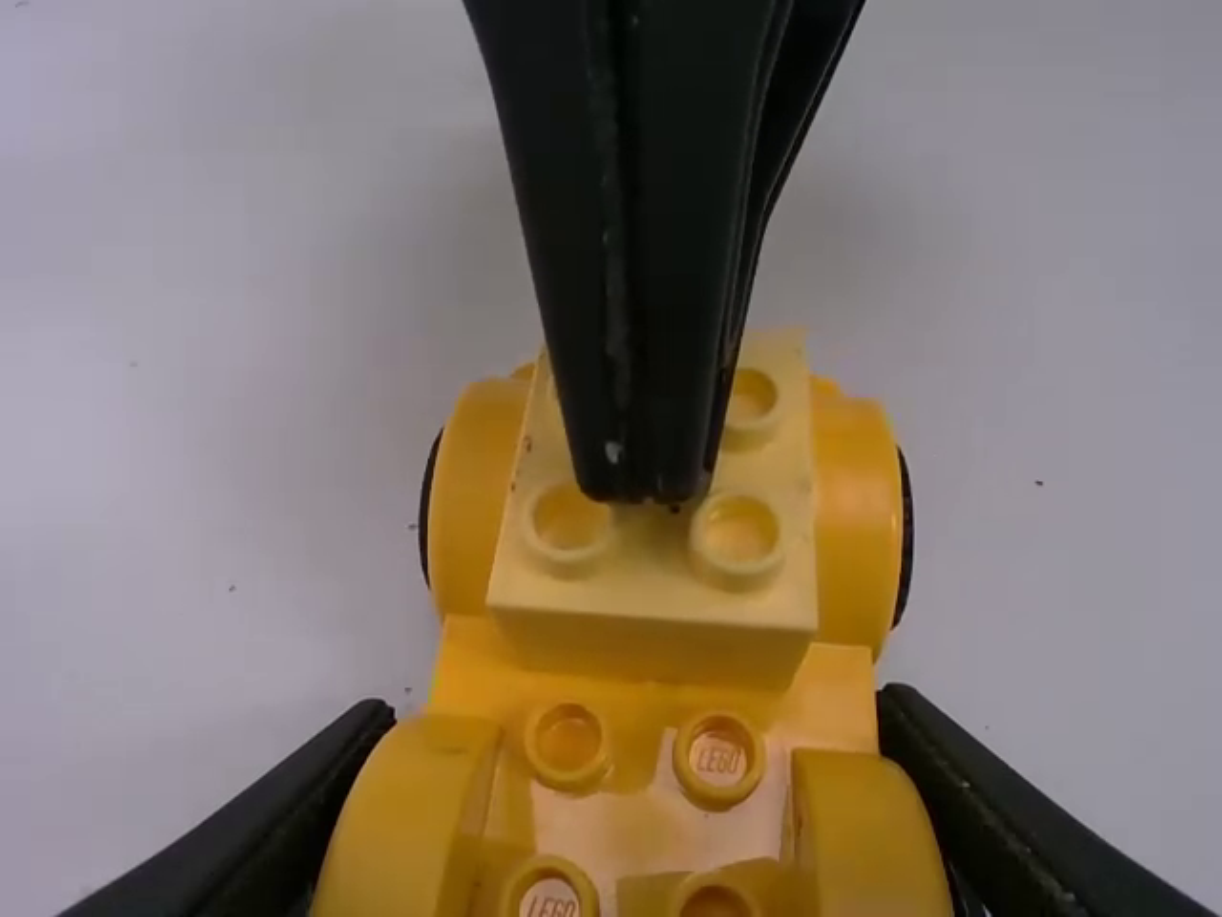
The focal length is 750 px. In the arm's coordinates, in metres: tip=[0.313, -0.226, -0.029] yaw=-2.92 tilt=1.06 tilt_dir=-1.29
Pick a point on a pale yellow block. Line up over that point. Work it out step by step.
Pale yellow block: at (659, 595)
Where the gripper would land: (631, 736)
Gap right in the picture ≈ 0.006 m
Gap up in the picture ≈ 0.005 m
Picture right, in the arm's axes = (cos(yaw), sin(yaw)) = (cos(-2.92), sin(-2.92)) = (-0.976, -0.220)
Picture up, in the arm's axes = (-sin(yaw), cos(yaw)) = (0.220, -0.976)
Move = gap right * picture right + gap up * picture up = 0.006 * (-0.976, -0.220) + 0.005 * (0.220, -0.976) = (-0.005, -0.006) m
Goal = tip + move = (0.313, -0.226) + (-0.005, -0.006) = (0.308, -0.232) m
Length of the move = sqrt((-0.005)^2 + (-0.006)^2) = 0.008 m
Lined up before the move (within 0.02 m)? 0.008 < 0.02, so yes
